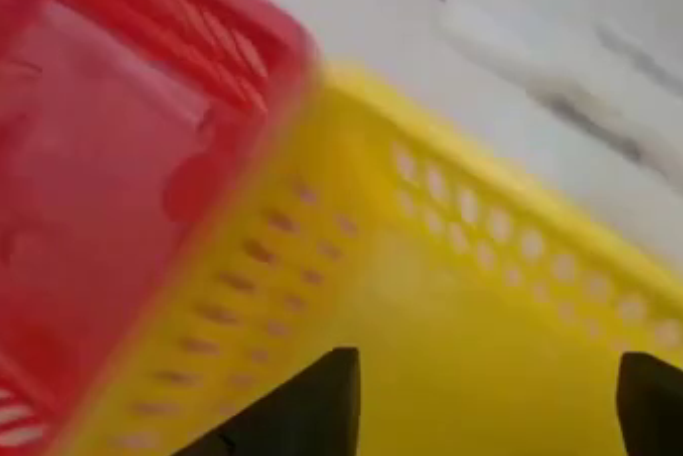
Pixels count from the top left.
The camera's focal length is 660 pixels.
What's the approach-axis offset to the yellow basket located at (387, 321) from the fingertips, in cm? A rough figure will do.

Close to 5 centimeters.

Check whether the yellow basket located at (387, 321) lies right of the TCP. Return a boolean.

false

